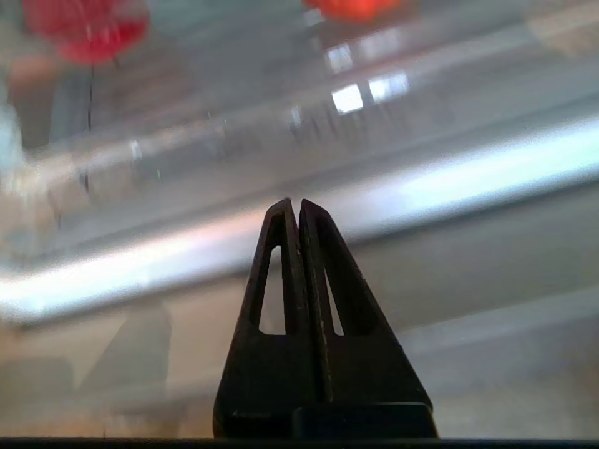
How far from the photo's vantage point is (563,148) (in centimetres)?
21.1

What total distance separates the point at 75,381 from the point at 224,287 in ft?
0.358

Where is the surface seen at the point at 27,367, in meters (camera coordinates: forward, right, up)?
(0.238, -0.173, -0.091)

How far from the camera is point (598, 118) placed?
0.205m

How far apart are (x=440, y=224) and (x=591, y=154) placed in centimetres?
8.0

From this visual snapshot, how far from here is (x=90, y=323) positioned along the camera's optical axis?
243mm

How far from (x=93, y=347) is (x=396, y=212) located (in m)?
0.199

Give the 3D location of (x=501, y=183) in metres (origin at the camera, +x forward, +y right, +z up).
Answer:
(0.224, 0.107, 0.022)

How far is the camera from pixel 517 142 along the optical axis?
205 mm

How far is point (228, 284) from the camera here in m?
0.237

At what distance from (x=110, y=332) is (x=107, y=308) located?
15mm

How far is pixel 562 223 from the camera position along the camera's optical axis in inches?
8.88

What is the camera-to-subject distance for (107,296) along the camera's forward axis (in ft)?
0.794

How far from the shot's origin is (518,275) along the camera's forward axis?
218 mm

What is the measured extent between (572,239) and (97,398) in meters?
0.278

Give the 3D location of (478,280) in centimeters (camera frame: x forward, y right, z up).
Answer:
(22.1, 9.4, -2.9)

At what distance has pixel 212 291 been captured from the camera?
0.782 ft

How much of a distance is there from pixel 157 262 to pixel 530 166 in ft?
0.670
